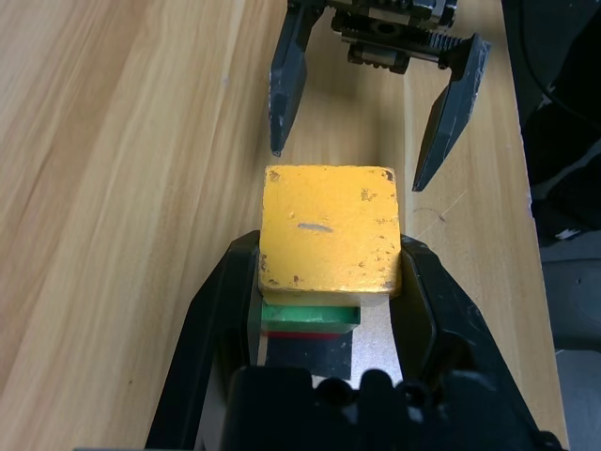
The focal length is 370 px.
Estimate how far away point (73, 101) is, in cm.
27.4
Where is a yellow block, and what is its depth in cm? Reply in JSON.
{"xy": [331, 232], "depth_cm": 10.9}
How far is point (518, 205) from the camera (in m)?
0.259
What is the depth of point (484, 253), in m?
0.243
